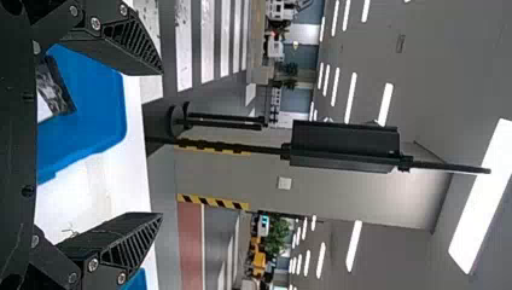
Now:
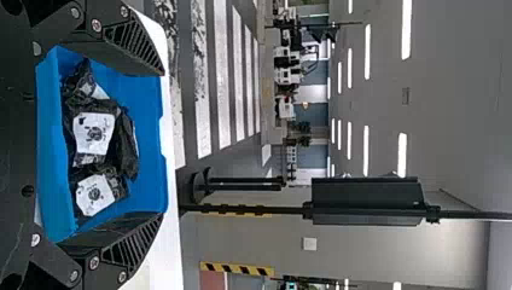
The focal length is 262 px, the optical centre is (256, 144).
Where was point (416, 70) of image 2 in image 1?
[414, 17]
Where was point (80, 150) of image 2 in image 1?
out of view
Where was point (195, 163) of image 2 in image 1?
[173, 96]
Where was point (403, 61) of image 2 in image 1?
[405, 3]
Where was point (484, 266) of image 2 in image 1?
[437, 211]
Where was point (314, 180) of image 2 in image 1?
[295, 122]
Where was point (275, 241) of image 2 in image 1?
[252, 178]
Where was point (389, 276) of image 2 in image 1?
[352, 215]
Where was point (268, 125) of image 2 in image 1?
[255, 63]
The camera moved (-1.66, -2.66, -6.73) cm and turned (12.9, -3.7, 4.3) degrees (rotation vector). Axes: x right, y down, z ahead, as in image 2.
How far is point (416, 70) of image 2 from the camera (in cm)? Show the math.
Same point in image 1: (414, 17)
Lens distortion: small
With the camera's turn undone = (414, 17) rotated by (-12.9, 3.7, -4.3) degrees = (416, 69)
Shift in y = 69 - 70 = -1 px, too small to triangulate
Depth ≈ 377.8 cm
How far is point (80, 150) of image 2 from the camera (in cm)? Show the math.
Same point in image 1: out of view, so can't triangulate
Depth ≈ 37.7 cm
